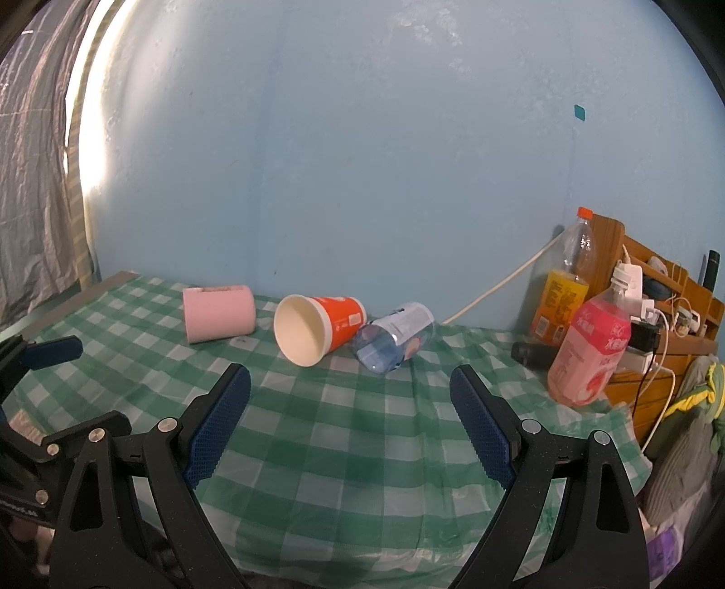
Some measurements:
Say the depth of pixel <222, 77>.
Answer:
0.347 m
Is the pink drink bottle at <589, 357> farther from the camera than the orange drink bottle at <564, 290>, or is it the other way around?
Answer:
the orange drink bottle
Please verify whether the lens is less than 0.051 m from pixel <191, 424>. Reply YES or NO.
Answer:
NO
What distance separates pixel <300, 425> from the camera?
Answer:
0.244 m
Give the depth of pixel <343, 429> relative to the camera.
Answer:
0.247 m
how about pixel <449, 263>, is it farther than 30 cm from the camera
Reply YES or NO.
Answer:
YES
